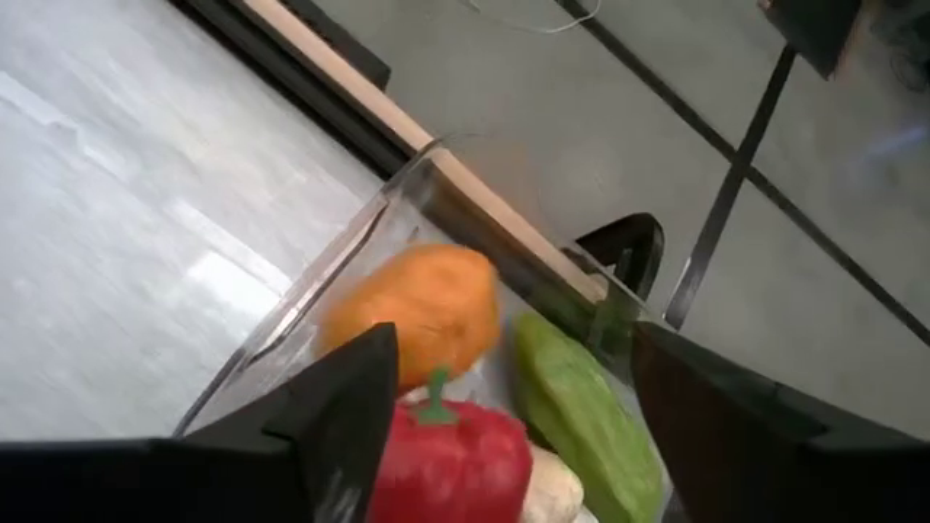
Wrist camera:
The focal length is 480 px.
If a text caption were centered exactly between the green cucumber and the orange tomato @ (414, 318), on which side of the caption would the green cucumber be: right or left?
Right.
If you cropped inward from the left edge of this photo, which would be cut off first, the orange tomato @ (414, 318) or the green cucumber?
The orange tomato.
